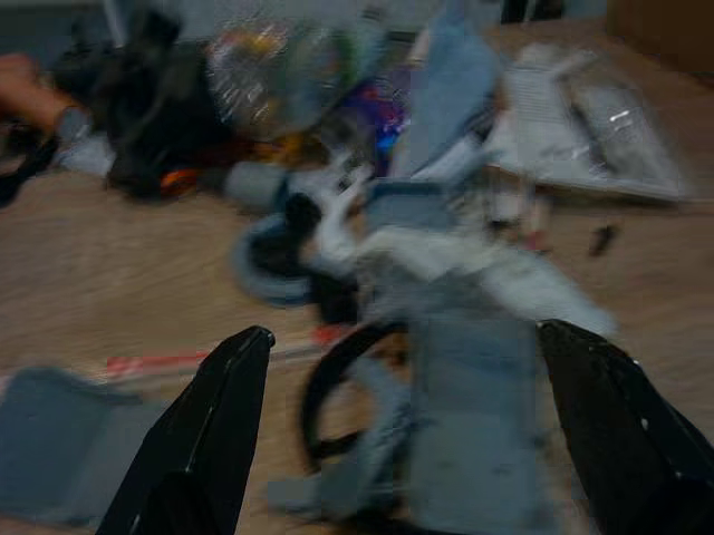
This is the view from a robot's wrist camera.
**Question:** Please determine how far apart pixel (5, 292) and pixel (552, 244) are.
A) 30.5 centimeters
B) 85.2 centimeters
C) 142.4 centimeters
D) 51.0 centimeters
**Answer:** A

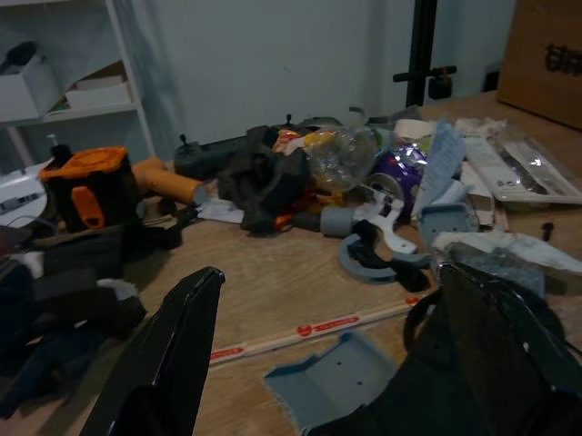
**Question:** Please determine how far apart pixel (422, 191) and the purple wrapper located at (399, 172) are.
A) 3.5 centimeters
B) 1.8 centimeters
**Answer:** A

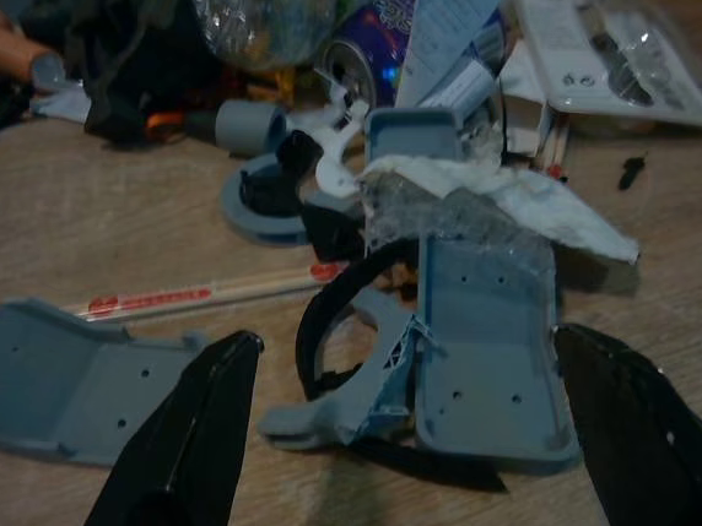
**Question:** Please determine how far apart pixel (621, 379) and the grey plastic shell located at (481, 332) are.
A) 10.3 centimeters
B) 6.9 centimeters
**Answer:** A

